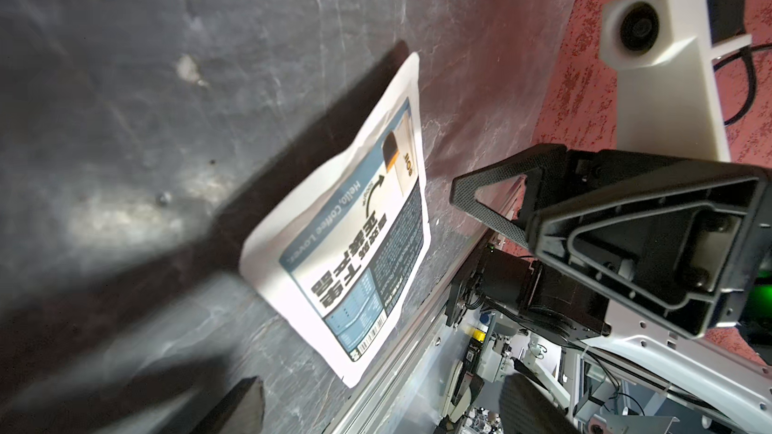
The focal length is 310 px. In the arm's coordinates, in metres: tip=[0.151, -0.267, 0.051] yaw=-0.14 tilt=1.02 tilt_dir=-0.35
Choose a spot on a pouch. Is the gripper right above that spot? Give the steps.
Pouch: at (354, 246)
Spot straight below the gripper: (299, 334)
Offset right in the picture ≈ 0.030 m
Offset up in the picture ≈ 0.017 m
Picture right, in the arm's axes = (cos(yaw), sin(yaw)) = (cos(-0.14), sin(-0.14)) = (0.990, -0.140)
Picture up, in the arm's axes = (-sin(yaw), cos(yaw)) = (0.140, 0.990)
Move = offset right · picture right + offset up · picture up = 0.030 · (0.990, -0.140) + 0.017 · (0.140, 0.990) = (0.032, 0.013) m
Target = tip + move = (0.151, -0.267) + (0.032, 0.013) = (0.183, -0.254) m
Distance to move = √(0.032² + 0.013²) = 0.035 m
Lined up (within 0.02 m)? 0.035 ≥ 0.02, so no
